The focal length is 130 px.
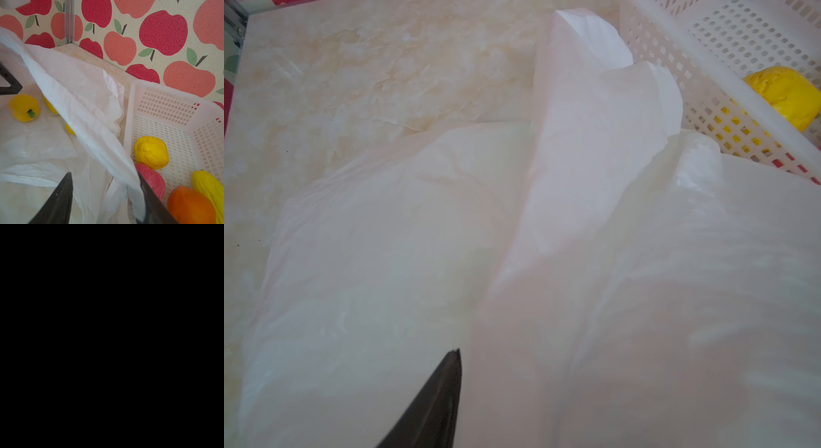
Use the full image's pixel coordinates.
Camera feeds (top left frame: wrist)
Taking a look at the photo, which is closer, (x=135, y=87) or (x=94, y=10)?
(x=135, y=87)

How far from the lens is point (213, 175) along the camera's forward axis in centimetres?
32.9

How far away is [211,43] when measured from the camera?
46.1 cm

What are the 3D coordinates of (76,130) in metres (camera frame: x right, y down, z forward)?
(-0.026, 0.013, 0.091)

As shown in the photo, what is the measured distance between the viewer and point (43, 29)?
0.601 metres

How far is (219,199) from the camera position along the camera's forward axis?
0.259 metres

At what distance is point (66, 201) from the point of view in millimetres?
79

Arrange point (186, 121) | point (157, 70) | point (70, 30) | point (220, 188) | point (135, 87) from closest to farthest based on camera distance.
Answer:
point (220, 188), point (135, 87), point (186, 121), point (157, 70), point (70, 30)

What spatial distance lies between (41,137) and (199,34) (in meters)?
0.601

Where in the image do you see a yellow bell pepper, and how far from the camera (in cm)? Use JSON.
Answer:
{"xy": [24, 107], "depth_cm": 28.0}

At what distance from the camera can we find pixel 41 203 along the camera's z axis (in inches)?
8.84

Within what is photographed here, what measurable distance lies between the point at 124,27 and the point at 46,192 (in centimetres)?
64.2

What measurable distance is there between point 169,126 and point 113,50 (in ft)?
1.476

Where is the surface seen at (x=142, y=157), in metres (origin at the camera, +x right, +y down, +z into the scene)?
(0.064, 0.092, 0.281)

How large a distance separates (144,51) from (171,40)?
0.111 metres

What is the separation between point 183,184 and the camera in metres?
0.318

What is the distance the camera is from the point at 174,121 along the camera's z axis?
43.8cm

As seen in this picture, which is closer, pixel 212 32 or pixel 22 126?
pixel 22 126
